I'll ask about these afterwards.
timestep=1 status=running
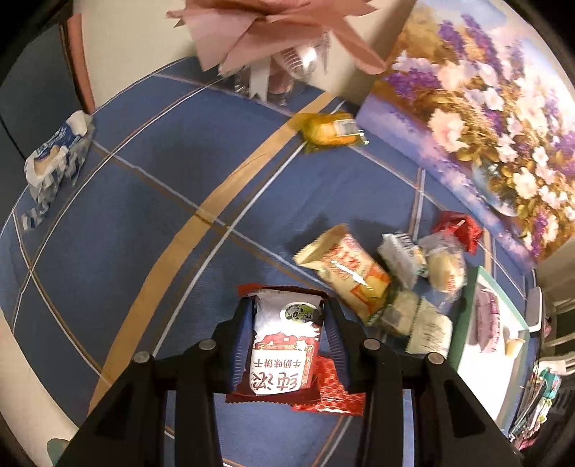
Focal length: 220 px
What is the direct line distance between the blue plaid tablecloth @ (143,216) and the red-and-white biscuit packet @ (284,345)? A string stretched from the blue plaid tablecloth @ (143,216) to the red-and-white biscuit packet @ (284,345) would measure 20.4 centimetres.
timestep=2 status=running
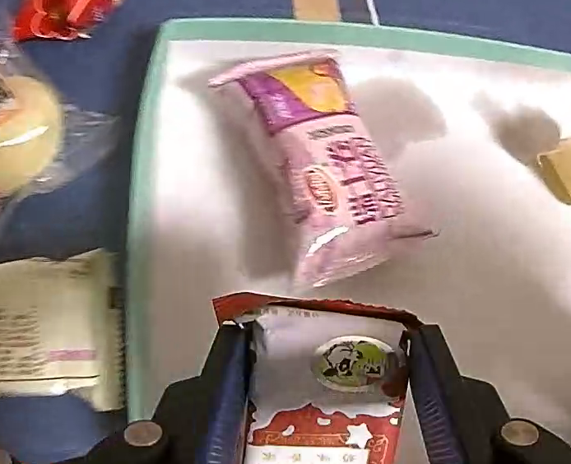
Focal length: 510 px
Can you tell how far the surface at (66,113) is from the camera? From the lens, the surface at (66,113) is about 19.8 centimetres away.
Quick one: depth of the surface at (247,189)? From the look of it, the surface at (247,189) is 22.0 centimetres from the camera.
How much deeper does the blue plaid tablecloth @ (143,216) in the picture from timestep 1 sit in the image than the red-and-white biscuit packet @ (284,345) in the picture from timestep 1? Compared with the red-and-white biscuit packet @ (284,345) in the picture from timestep 1, the blue plaid tablecloth @ (143,216) in the picture from timestep 1 is farther from the lens by 9.4 centimetres.
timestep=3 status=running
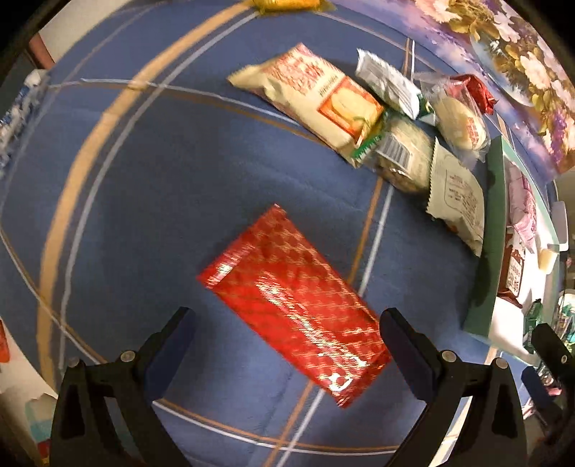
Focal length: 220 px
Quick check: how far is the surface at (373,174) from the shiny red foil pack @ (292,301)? The real-world distance between the surface at (373,174) and the shiny red foil pack @ (292,301) is approximately 9.9 centimetres.
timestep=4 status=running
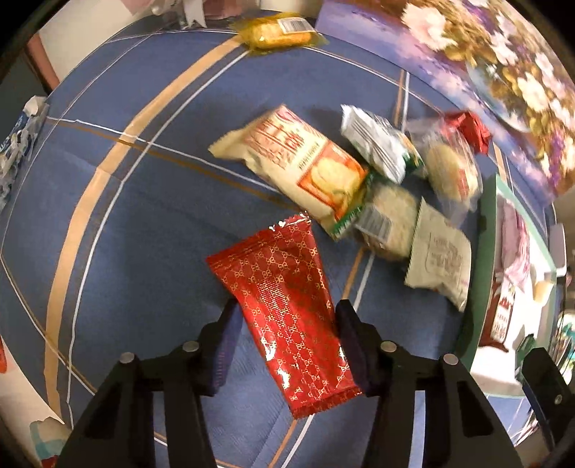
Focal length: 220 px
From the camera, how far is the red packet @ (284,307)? The red packet @ (284,307) has a depth from the camera of 10.6 centimetres.
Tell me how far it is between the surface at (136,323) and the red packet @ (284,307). The straight-line distance between the surface at (136,323) and the red packet @ (284,307) is 10.7 centimetres.
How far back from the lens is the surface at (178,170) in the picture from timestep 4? The picture puts the surface at (178,170) in the picture from timestep 4 at a depth of 14.9 centimetres.
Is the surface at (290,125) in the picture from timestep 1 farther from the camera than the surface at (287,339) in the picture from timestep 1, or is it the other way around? Of the surface at (290,125) in the picture from timestep 1 and the surface at (287,339) in the picture from timestep 1, the one farther from the camera is the surface at (290,125) in the picture from timestep 1.
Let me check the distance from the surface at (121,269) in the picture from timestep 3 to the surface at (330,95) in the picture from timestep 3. A string stretched from the surface at (121,269) in the picture from timestep 3 to the surface at (330,95) in the picture from timestep 3 would measure 16.9 centimetres.
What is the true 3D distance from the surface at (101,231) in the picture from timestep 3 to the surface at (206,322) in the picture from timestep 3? From the surface at (101,231) in the picture from timestep 3 to the surface at (206,322) in the picture from timestep 3 it is 9.9 centimetres.
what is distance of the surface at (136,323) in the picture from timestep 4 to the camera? From the lens, the surface at (136,323) in the picture from timestep 4 is about 11.7 centimetres away.
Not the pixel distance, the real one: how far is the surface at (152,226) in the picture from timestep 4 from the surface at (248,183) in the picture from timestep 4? The actual distance between the surface at (152,226) in the picture from timestep 4 and the surface at (248,183) in the picture from timestep 4 is close to 7.5 centimetres.
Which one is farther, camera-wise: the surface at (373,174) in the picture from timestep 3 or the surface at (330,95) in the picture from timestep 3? Depth comparison of the surface at (373,174) in the picture from timestep 3 and the surface at (330,95) in the picture from timestep 3: the farther is the surface at (373,174) in the picture from timestep 3.
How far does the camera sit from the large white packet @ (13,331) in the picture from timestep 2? The large white packet @ (13,331) in the picture from timestep 2 has a depth from the camera of 16.8 centimetres.
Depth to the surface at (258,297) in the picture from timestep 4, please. The surface at (258,297) in the picture from timestep 4 sits 10.7 centimetres from the camera.
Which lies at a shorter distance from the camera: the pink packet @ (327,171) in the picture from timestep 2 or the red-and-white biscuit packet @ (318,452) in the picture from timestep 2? Between the red-and-white biscuit packet @ (318,452) in the picture from timestep 2 and the pink packet @ (327,171) in the picture from timestep 2, the nearer to the camera turns out to be the red-and-white biscuit packet.
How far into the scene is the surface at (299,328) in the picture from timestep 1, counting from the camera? From the look of it, the surface at (299,328) in the picture from timestep 1 is 11.5 centimetres from the camera.
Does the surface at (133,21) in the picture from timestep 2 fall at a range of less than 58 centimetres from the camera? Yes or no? yes
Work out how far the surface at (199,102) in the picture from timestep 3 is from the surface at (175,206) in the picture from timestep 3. Measured point to point, the surface at (199,102) in the picture from timestep 3 and the surface at (175,206) in the picture from timestep 3 are 8.2 centimetres apart.
